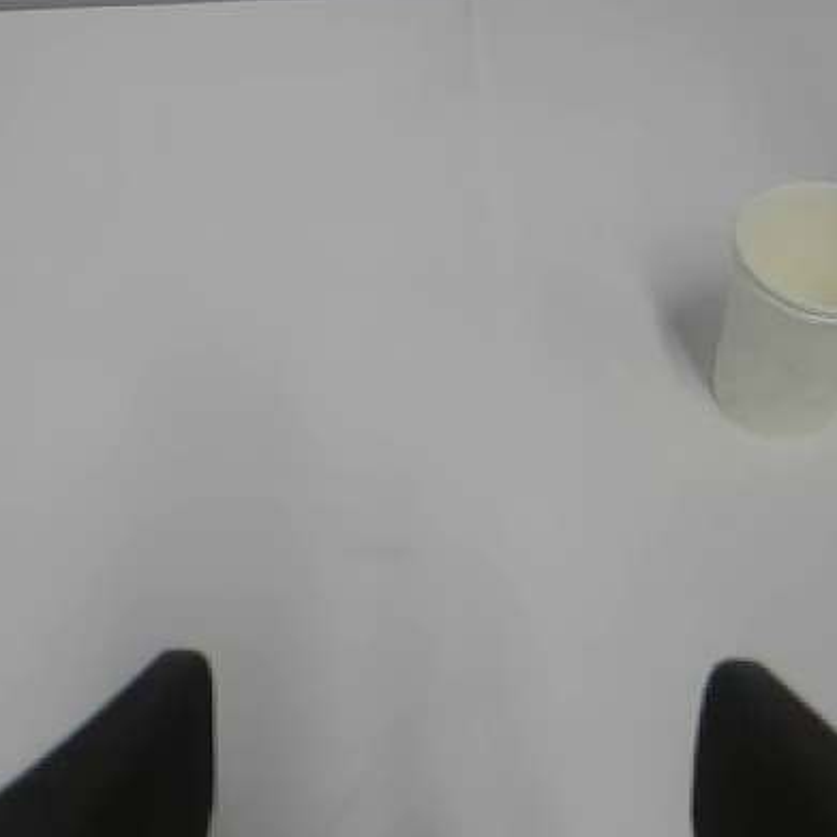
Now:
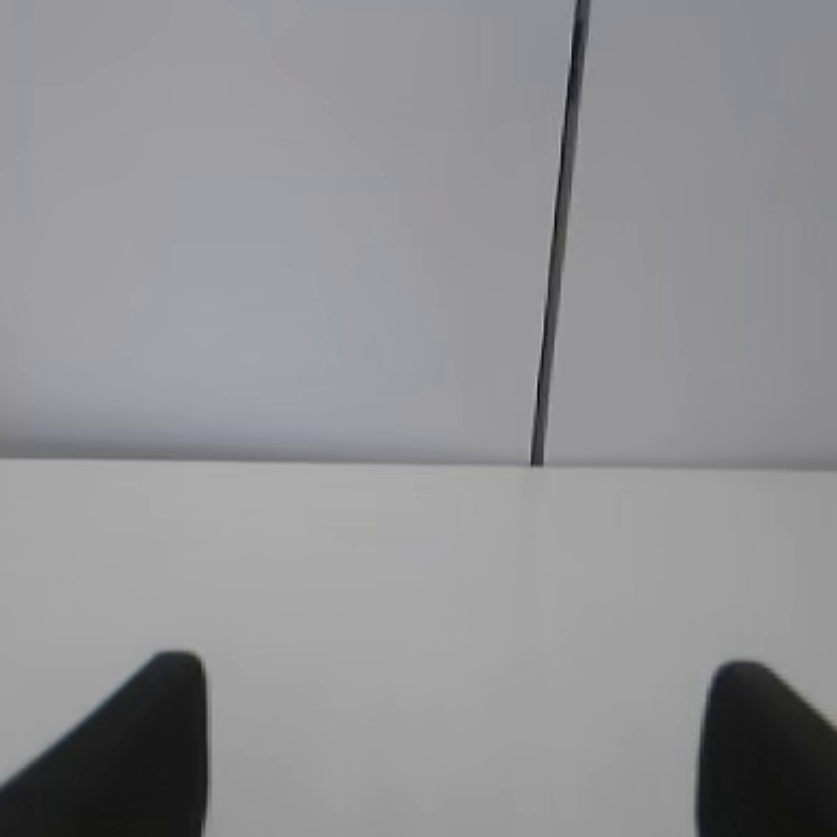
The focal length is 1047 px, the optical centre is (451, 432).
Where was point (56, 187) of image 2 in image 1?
out of view
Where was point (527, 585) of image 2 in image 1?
[629, 113]
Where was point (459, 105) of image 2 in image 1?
out of view
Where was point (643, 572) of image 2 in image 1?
[744, 101]
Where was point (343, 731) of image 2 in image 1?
[457, 234]
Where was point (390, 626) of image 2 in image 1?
[498, 148]
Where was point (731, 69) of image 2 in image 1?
out of view
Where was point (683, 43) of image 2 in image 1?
out of view
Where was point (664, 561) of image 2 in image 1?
[766, 91]
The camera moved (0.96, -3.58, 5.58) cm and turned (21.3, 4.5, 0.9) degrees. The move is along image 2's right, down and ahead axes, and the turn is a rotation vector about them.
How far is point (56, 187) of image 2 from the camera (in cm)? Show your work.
Same point in image 1: out of view, so can't triangulate
Depth by eye ~ 57.3 cm
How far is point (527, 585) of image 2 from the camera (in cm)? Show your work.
Same point in image 1: (629, 113)
Lens distortion: small
Corrected for the turn = (629, 113) rotated by (-21.3, -4.5, -0.9) degrees = (537, 511)
Shift in y = 511 - 585 = -74 px
Pixels from centre = 511 - 432 = 79 px
Depth = (focal length * move down - pixels from centre * move ahead) / shift = (1047 * (-3.58) - 79 * 5.58) / (-74) = (-3748.26 - 440.82) / (-74) = -4189.08 / (-74) = 56.6 cm
